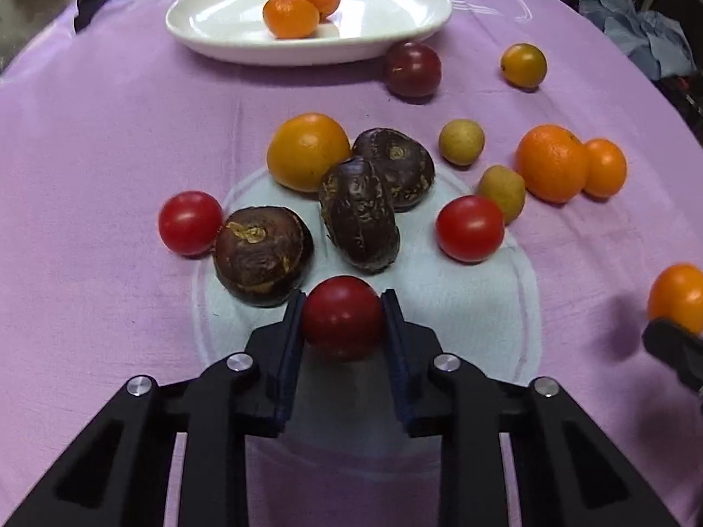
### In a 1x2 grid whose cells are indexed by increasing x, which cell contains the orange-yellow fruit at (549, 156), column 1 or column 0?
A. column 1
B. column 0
A

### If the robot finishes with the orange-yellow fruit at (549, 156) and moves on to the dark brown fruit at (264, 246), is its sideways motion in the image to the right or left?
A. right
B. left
B

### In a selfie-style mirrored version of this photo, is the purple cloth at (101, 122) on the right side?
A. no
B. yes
B

